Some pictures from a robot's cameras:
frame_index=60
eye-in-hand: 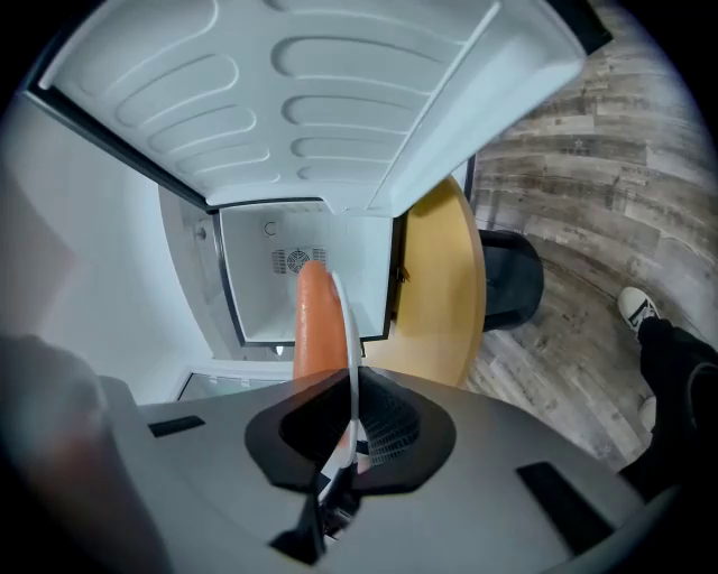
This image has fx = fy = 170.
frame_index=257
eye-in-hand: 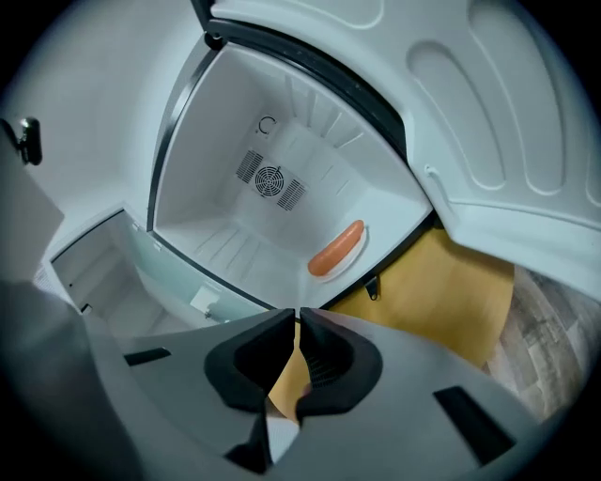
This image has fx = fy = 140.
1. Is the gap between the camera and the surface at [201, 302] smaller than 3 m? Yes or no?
yes
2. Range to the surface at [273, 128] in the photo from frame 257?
0.313 m
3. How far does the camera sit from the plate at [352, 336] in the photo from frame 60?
0.113 m
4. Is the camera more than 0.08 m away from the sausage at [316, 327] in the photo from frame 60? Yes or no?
yes
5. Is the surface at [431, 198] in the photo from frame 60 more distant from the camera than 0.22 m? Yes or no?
yes
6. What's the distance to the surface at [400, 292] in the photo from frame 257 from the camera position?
0.216 m
